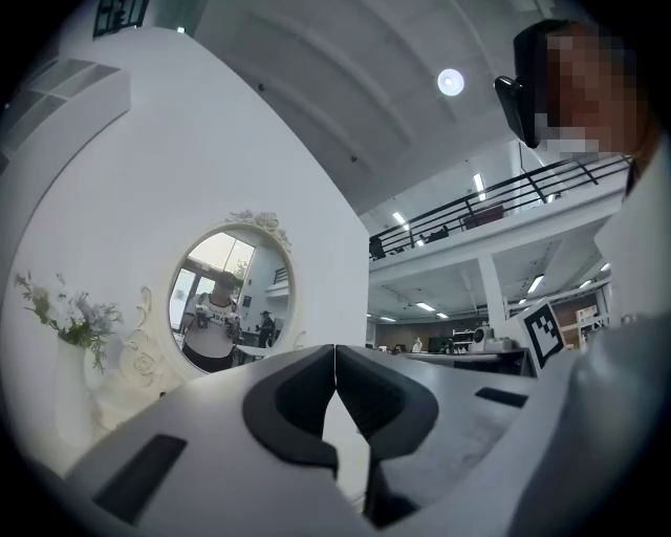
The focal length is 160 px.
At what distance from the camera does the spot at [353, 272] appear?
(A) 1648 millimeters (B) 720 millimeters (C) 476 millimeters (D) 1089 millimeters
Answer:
D
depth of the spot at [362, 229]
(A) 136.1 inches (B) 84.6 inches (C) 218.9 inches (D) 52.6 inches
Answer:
D
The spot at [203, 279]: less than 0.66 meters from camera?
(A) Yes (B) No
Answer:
A
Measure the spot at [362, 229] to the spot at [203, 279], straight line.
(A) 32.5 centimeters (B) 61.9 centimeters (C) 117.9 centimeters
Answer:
C
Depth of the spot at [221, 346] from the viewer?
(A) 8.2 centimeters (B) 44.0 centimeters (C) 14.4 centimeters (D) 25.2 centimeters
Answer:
B
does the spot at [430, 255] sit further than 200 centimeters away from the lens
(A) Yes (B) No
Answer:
A
